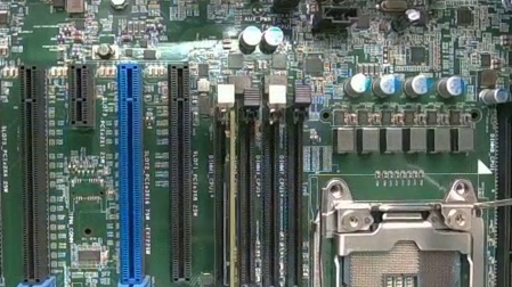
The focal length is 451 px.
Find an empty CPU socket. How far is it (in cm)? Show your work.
Position in the image: (398, 281)
Opposite edges: (337, 272), (483, 273)
Size in pixels = √((483 − 337)² + (273 − 272)²) = 146 px
Real size ≈ 6.5 cm
Depth = focal length × real size / size in pixels = 451 × 6.5 / 146 = 20.1 cm
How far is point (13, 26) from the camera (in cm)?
18.9
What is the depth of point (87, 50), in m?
0.190
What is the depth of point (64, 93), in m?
0.191
